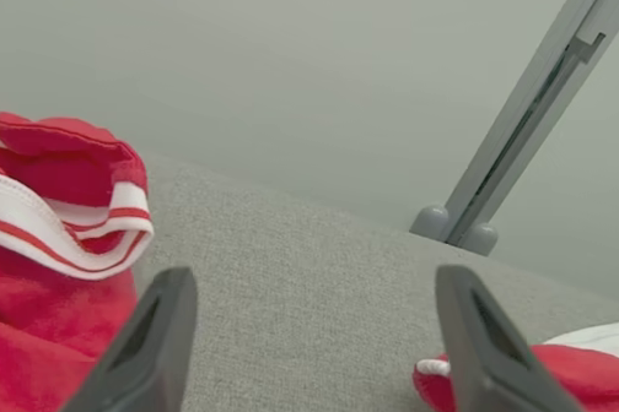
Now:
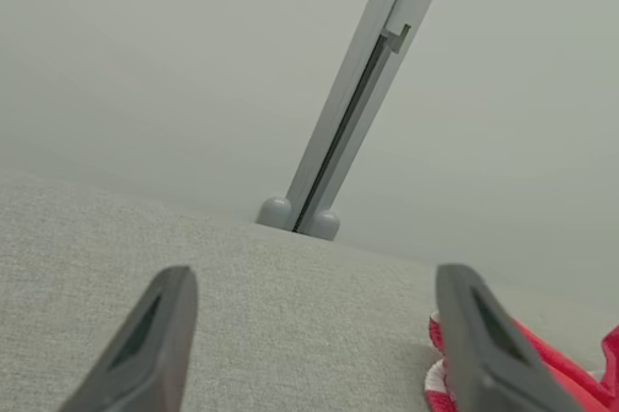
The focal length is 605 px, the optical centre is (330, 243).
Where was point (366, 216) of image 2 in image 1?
[527, 230]
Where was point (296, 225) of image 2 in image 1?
[450, 236]
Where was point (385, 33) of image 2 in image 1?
[575, 42]
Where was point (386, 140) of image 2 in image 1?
[560, 153]
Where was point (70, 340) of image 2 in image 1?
[299, 366]
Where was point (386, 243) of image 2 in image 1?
[544, 260]
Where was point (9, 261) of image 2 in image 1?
[233, 275]
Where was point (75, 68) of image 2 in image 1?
[256, 65]
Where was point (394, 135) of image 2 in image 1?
[570, 148]
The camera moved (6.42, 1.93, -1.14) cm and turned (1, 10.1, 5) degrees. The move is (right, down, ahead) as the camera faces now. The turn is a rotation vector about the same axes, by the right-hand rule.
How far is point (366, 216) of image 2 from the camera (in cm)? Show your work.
Same point in image 1: (527, 230)
Lens distortion: small
With the camera's turn undone = (527, 230) rotated by (-1, -10.1, -5) degrees = (413, 229)
Disparity in x = 413 - 366 = 47 px
Pixels from centre = 413 - 330 = 83 px
Depth = (focal length · move right - pixels from centre · move ahead) / disparity = (605 · 6.42 - 83 · (-1.14)) / 47 = (3884.1 - (-94.62)) / 47 = 3978.72 / 47 = 84.7 cm
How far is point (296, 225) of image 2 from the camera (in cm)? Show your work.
Same point in image 1: (450, 236)
Lens distortion: small
With the camera's turn undone = (450, 236) rotated by (-1, -10.1, -5) degrees = (341, 241)
Disparity in x = 341 - 296 = 45 px
Pixels from centre = 341 - 330 = 11 px
Depth = (focal length · move right - pixels from centre · move ahead) / disparity = (605 · 6.42 - 11 · (-1.14)) / 45 = (3884.1 - (-12.54)) / 45 = 3896.64 / 45 = 86.6 cm
